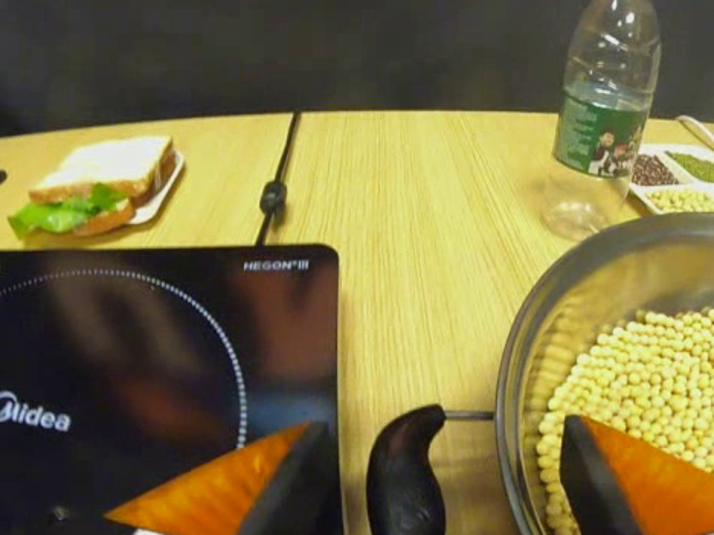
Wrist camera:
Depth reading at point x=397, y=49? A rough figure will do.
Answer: About 52 centimeters.
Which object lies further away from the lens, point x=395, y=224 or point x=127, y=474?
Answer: Point x=395, y=224.
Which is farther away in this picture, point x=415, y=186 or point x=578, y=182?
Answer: Point x=415, y=186.
